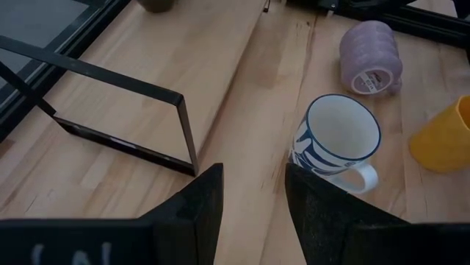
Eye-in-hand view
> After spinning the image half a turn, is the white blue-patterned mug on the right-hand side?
no
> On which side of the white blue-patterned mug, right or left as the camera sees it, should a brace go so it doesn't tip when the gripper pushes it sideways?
right
